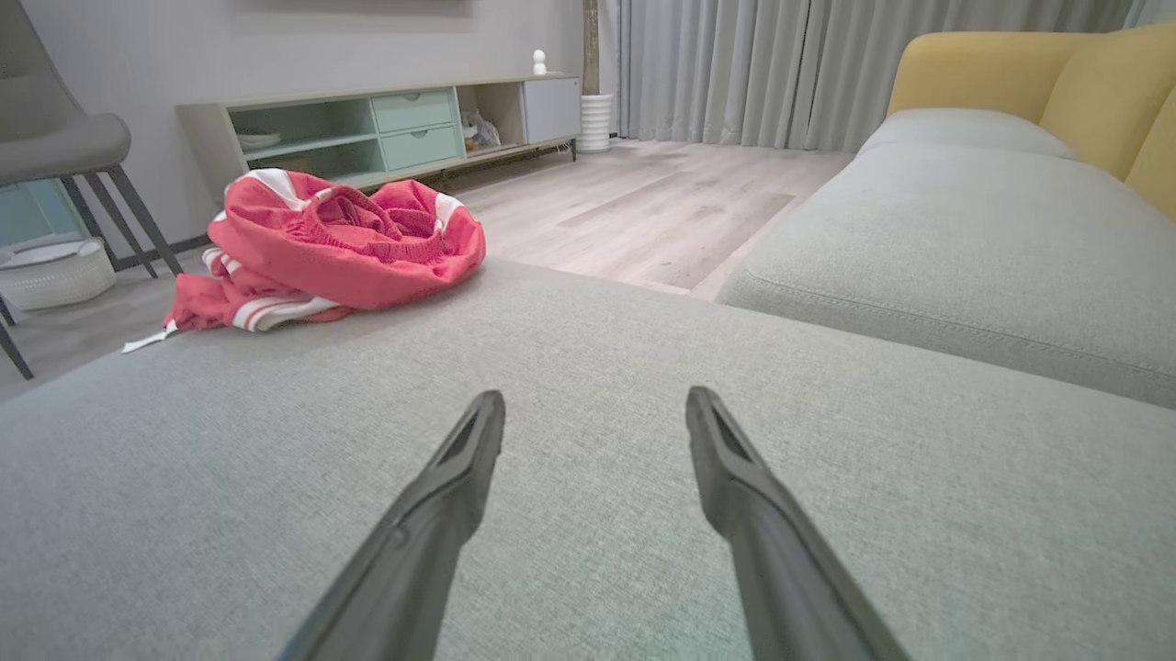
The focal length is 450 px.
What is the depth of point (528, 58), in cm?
284.2
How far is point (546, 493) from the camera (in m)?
0.203
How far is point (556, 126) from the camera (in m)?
2.724
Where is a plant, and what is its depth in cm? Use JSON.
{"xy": [593, 88], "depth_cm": 313.2}
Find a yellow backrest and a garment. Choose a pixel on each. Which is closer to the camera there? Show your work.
Yellow backrest: pixel (1079, 117), depth ≈ 132.9 cm
Garment: pixel (328, 251), depth ≈ 32.6 cm
Comparison: 32.6 < 132.9
Answer: garment
